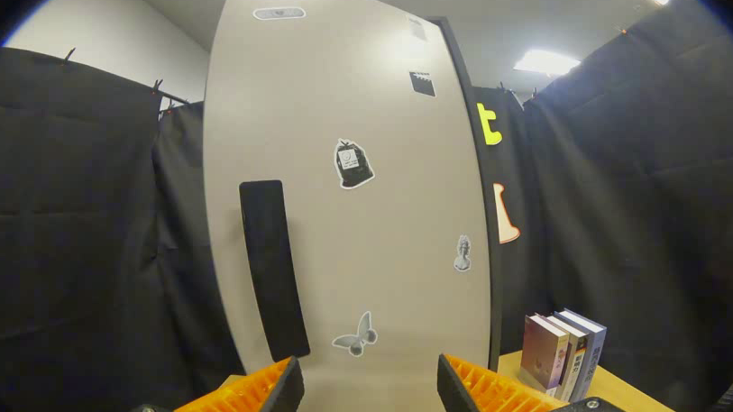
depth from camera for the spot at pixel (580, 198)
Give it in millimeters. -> 884 mm
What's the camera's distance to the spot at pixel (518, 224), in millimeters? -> 1060 mm
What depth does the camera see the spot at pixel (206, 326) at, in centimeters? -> 80.2 cm
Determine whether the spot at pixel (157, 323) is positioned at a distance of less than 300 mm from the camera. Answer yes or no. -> no
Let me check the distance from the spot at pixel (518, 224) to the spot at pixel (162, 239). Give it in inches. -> 54.3 in
